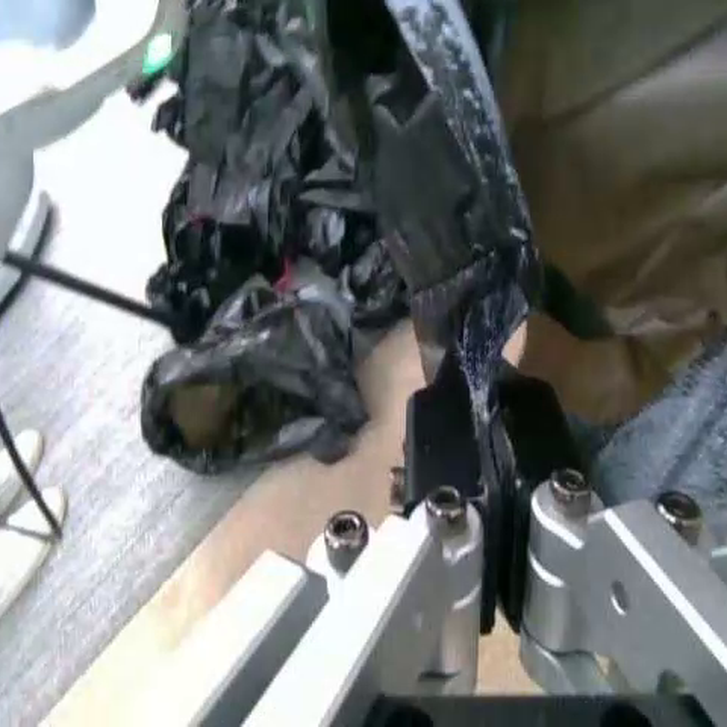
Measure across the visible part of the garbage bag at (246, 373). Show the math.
Physical size ~ 30.1 cm
Edge pixels: (144, 384), (354, 362)
Size in pixels = sqrt((354 - 144)**2 + (384 - 362)**2) = 211 px
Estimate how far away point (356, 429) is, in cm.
73.1
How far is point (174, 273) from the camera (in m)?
0.983
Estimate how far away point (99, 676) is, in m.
0.723
